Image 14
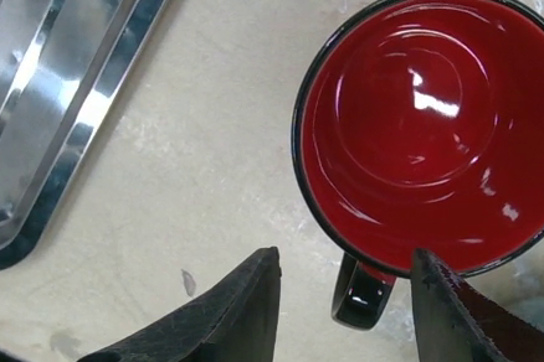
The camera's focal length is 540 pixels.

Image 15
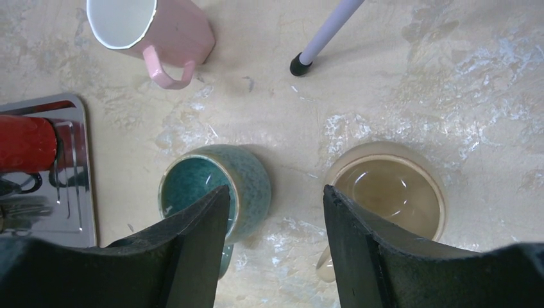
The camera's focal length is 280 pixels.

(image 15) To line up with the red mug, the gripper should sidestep left.
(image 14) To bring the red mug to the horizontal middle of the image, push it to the left.
